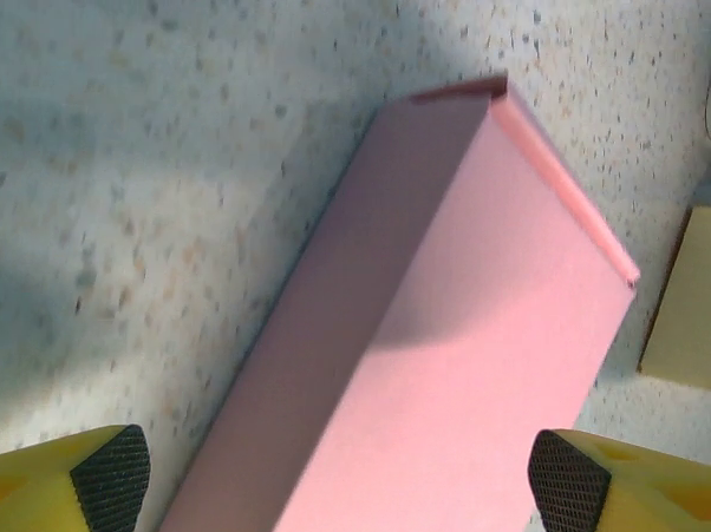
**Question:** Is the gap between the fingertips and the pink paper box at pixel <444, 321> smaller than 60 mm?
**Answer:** Yes

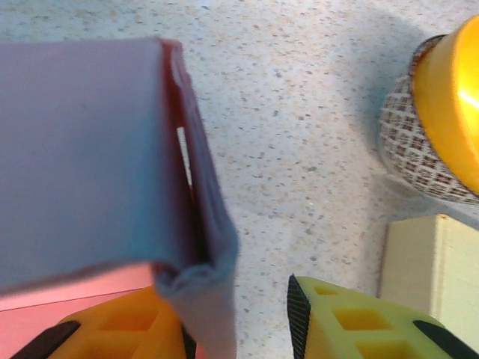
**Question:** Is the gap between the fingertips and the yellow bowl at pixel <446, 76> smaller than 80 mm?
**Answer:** No

